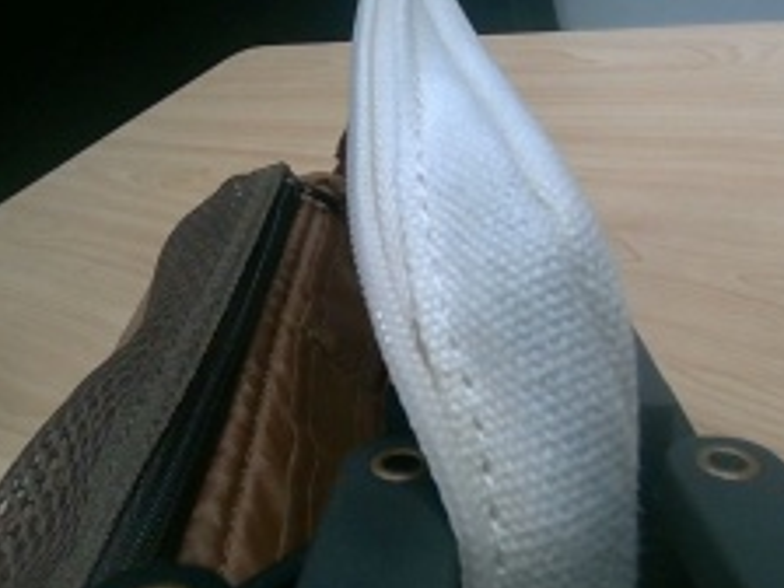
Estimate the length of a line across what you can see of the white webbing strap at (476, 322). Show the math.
Real size: about 2.4 cm
Endpoints: (384, 345), (618, 288)
Size in pixels = sqrt((618 - 384)^2 + (345 - 288)^2) = 241 px
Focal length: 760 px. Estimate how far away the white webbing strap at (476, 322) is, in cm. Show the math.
Depth = focal length * real size / size in pixels = 760 * 2.4 / 241 = 7.6 cm
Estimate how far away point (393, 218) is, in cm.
7.3
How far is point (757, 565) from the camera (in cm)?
5.9
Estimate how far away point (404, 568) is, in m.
0.060
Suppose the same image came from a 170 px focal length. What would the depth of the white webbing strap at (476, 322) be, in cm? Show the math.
Depth = focal length * real size / size in pixels = 170 * 2.4 / 241 = 1.7 cm
